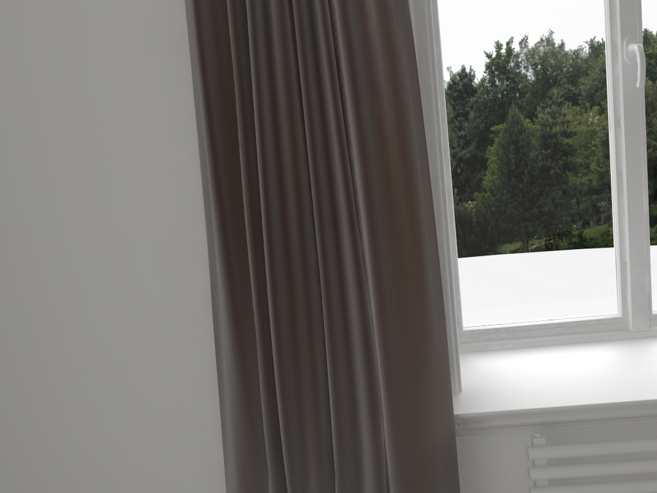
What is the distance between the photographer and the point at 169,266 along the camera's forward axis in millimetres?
1346

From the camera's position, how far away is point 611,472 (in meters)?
1.23

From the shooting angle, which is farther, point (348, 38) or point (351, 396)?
point (351, 396)

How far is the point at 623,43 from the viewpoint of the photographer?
1.52m

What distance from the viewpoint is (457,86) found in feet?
5.24

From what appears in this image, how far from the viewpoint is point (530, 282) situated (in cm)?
166

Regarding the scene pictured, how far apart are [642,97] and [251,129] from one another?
1100mm

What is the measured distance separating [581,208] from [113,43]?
1.30m

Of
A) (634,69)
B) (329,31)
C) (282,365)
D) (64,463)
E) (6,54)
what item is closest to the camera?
(329,31)

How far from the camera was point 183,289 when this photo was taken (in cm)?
135

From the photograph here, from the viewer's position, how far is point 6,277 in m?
1.37

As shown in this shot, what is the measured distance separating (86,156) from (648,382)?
141 centimetres

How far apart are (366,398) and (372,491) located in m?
0.21

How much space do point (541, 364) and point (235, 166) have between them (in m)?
0.94

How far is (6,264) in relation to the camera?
4.49 feet

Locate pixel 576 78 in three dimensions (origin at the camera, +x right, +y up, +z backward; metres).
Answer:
(0.69, 0.47, -1.58)

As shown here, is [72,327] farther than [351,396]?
Yes

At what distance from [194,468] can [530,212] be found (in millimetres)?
1139

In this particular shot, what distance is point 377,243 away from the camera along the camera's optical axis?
1164mm

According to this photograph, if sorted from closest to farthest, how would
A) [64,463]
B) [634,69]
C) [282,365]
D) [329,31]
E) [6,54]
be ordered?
[329,31]
[282,365]
[6,54]
[64,463]
[634,69]

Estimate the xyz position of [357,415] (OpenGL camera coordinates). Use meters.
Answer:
(0.06, -0.37, -1.25)

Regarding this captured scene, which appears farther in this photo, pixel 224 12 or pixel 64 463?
pixel 64 463

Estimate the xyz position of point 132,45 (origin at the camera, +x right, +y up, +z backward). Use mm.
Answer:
(-443, 453, -1284)
